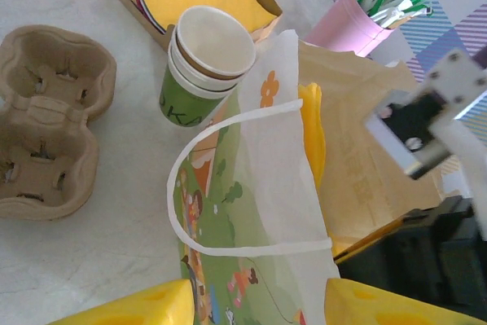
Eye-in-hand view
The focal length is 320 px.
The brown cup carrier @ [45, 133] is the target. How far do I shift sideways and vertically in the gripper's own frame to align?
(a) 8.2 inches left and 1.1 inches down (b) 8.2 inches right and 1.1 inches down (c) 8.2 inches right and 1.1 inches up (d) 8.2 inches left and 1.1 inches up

a

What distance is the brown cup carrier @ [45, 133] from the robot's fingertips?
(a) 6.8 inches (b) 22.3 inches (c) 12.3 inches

c

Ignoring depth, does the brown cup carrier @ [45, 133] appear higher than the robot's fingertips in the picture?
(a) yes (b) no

a

